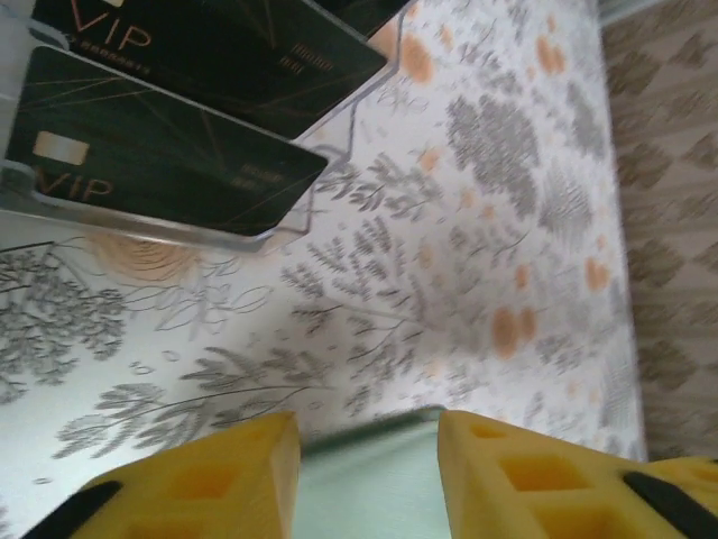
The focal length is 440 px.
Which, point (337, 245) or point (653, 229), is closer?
point (337, 245)

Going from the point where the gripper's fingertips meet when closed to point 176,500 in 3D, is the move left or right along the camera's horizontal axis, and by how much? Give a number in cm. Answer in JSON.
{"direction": "left", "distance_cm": 2.8}

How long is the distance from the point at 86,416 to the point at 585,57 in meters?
0.64

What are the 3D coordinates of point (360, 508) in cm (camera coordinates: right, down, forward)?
(-0.1, 11.5, 21.1)

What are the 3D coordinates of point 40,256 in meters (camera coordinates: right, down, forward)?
(-0.098, -0.004, 0.132)

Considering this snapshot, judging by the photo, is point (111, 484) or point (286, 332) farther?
point (286, 332)

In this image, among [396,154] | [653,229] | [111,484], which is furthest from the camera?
[653,229]

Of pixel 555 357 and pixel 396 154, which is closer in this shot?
pixel 396 154

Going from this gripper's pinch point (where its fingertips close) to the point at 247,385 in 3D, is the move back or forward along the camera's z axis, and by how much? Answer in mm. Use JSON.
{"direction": "forward", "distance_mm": 82}

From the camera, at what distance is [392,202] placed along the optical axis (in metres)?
0.25

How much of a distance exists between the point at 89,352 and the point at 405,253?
16.6 cm

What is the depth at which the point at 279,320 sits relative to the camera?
0.19 meters

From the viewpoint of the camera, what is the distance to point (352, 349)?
218 mm

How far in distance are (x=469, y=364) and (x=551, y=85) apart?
1.080 ft

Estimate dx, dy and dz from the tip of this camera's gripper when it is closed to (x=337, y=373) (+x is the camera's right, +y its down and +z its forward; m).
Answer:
(-0.014, 0.015, 0.116)

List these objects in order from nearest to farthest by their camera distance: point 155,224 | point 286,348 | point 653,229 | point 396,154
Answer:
point 155,224 < point 286,348 < point 396,154 < point 653,229

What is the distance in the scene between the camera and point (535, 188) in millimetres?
397

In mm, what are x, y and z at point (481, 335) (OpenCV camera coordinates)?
(83, 45, 305)

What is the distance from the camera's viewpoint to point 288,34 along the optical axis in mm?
123

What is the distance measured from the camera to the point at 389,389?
23.4 centimetres

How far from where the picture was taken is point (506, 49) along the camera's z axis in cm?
38.4

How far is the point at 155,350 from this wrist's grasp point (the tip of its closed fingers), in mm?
95

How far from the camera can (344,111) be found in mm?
232

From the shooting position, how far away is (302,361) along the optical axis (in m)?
0.20

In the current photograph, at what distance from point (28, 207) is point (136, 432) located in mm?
78

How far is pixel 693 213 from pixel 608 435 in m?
0.33

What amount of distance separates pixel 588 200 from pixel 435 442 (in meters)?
0.37
